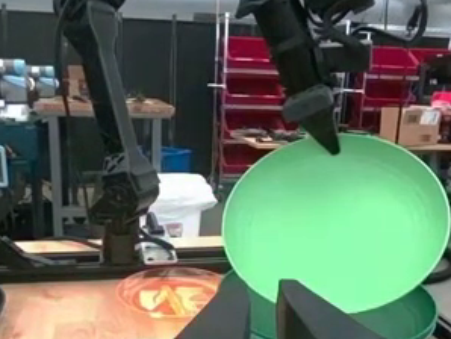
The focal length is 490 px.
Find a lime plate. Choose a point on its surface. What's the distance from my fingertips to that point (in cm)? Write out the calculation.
Where the fingertips would meet: pixel (258, 297), depth ≈ 10.9 cm
Lime plate: pixel (335, 218), depth ≈ 59.1 cm
Ahead = object depth − fingertip depth = 59.1 − 10.9 = 48.2 cm
Right of the fingertips ≈ 13.9 cm
Down from the fingertips ≈ -1.2 cm
Distance = √(ahead² + right² + down²) = √(48.2² + 13.9² + (-1.2)²) = 50.2 cm
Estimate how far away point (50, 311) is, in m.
0.60
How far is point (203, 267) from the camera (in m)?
0.73
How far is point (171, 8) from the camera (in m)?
3.67
